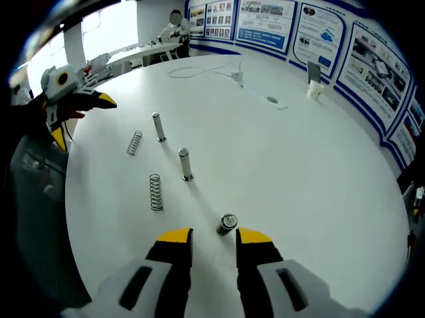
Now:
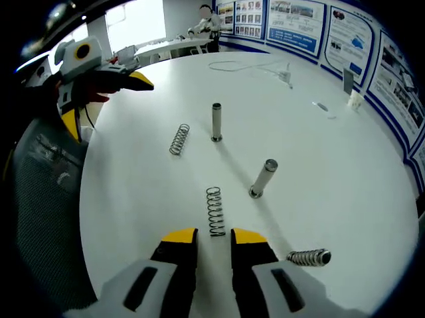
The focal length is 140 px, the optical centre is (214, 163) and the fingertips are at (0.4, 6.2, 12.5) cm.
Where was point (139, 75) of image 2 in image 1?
[105, 96]
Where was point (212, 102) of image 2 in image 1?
[168, 108]
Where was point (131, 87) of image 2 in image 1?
[100, 106]
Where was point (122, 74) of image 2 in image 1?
[93, 96]
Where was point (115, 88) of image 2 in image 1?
[89, 107]
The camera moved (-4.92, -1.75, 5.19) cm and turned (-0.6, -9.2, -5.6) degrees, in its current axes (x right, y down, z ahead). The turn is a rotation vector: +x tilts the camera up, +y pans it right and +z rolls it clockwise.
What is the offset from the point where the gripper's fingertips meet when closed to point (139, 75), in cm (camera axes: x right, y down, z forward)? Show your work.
In image 1: (105, 96)
Lens distortion: too large to triangulate
Estimated depth ≈ 15.3 cm
Right of the camera ≈ -11.2 cm
Down from the camera ≈ -13.1 cm
From the fingertips = (right, down, depth) − fingertips = (-11.2, -13.1, 15.3) − (0.4, 6.2, 12.5) = (-11.6, -19.3, 2.8) cm
Between the fingers? no
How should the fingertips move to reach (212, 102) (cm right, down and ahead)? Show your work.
In image 1: (168, 108)
Lens distortion: too large to triangulate
Estimated depth ≈ 26.5 cm
Right of the camera ≈ -0.6 cm
Down from the camera ≈ -12.5 cm
From the fingertips = (right, down, depth) − fingertips = (-0.6, -12.5, 26.5) − (0.4, 6.2, 12.5) = (-1.0, -18.7, 14.0) cm
Between the fingers? no
